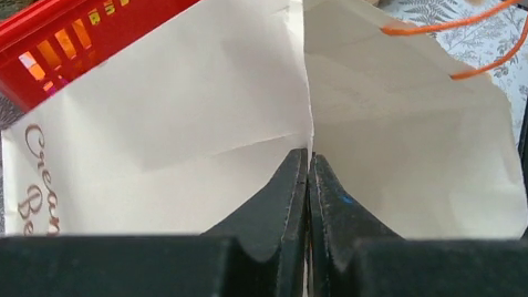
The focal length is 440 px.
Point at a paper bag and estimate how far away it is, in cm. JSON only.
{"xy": [169, 133], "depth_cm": 19.7}
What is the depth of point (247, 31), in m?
0.160
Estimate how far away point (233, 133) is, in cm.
17.5
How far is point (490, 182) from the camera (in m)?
0.276
